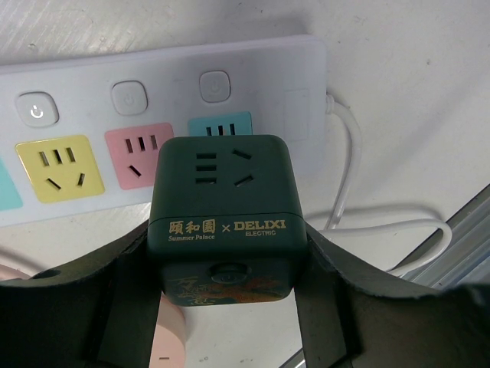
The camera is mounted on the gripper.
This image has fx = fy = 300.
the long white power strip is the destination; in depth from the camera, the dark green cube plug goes farther
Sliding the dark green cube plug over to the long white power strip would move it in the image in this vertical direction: up.
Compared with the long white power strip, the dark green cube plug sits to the right in the photo.
